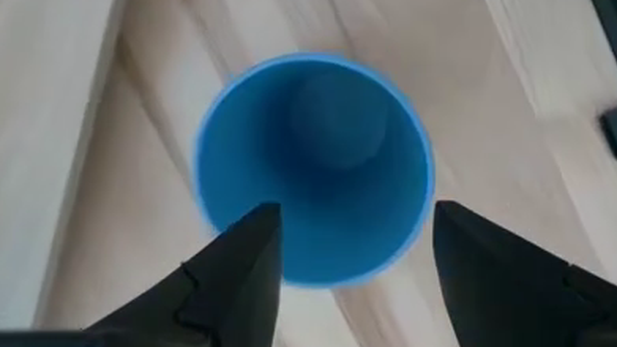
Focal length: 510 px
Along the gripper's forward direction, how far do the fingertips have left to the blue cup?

162 mm.

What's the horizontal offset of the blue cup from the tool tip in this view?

Left: 12 mm.

